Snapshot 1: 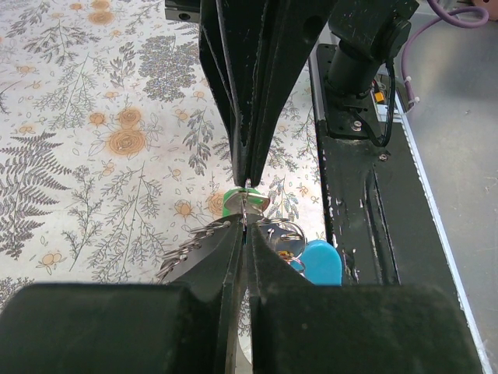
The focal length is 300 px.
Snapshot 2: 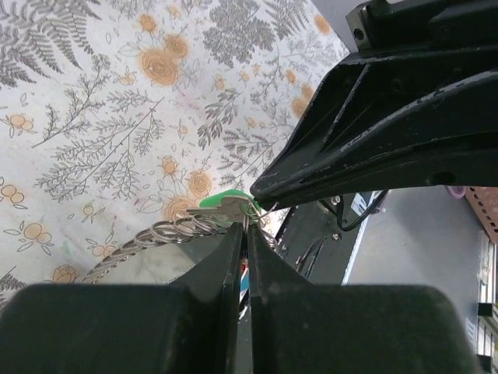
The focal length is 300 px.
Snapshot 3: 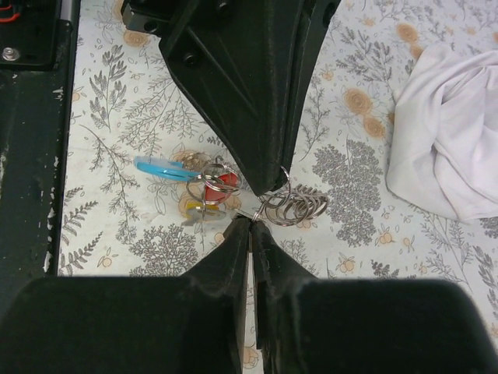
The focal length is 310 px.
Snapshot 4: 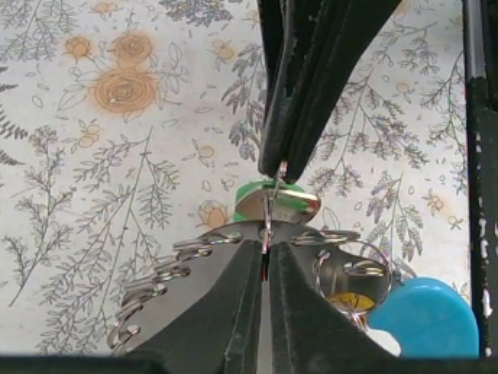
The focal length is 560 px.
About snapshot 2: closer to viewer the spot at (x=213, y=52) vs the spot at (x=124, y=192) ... The spot at (x=124, y=192)
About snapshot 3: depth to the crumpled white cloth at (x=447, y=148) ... 36.5 cm
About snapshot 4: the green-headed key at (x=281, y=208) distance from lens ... 16.4 cm
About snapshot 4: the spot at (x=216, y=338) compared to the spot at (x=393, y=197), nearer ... The spot at (x=216, y=338)
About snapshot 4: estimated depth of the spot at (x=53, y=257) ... 31.7 cm
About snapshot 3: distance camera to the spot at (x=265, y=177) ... 13.7 cm
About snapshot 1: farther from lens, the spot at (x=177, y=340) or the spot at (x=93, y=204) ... The spot at (x=93, y=204)
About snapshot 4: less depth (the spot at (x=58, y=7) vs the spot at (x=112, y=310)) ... The spot at (x=112, y=310)
